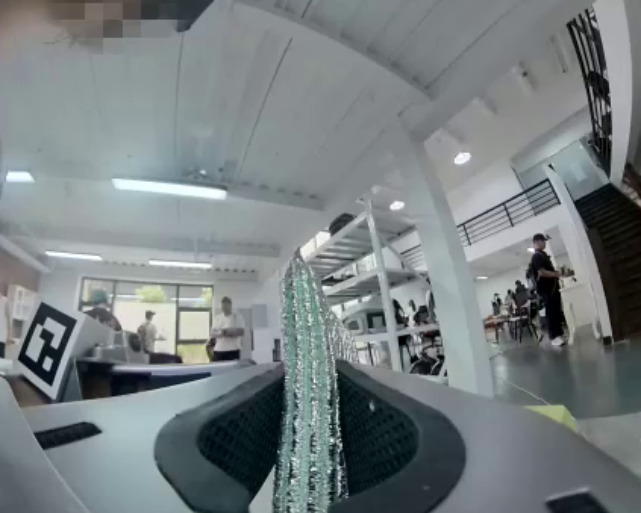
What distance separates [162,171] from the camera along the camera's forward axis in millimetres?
2217

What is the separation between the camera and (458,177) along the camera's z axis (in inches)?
228.80

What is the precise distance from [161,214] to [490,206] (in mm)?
7567

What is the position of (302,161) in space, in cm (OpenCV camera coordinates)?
(-20.0, -107.2, 243.4)

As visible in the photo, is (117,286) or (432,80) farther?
(117,286)

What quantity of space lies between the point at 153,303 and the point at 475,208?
356.88 inches

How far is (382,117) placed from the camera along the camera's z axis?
1928 millimetres

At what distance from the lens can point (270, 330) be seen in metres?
5.70

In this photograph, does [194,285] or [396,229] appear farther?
[194,285]

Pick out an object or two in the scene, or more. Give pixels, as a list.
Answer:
- flat silvery-green glittery scrubber (306, 398)

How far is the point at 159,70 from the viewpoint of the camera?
3.848ft

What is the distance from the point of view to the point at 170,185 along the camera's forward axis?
2.04 m

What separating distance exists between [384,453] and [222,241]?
4.69 m

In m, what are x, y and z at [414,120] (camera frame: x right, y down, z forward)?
(0.841, -1.207, 1.769)

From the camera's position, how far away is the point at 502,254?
526.5 centimetres

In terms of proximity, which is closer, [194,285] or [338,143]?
[338,143]

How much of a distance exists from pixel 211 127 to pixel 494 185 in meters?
6.79

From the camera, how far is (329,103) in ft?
5.75
